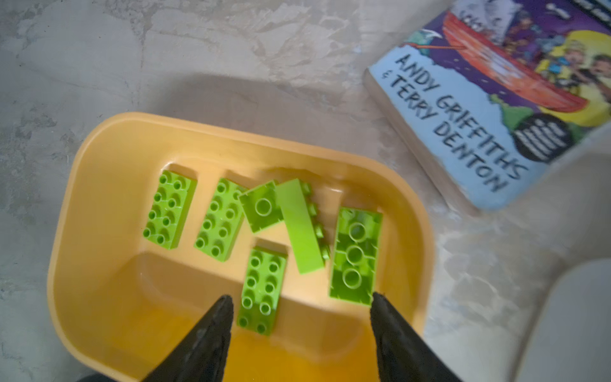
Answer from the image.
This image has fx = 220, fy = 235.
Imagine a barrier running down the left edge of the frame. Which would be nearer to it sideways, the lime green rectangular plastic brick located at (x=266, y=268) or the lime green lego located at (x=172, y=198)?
the lime green lego
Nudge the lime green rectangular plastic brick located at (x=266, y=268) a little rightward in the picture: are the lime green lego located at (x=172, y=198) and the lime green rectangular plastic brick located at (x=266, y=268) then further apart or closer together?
further apart
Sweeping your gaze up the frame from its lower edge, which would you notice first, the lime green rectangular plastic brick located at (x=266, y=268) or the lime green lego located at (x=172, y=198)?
the lime green rectangular plastic brick
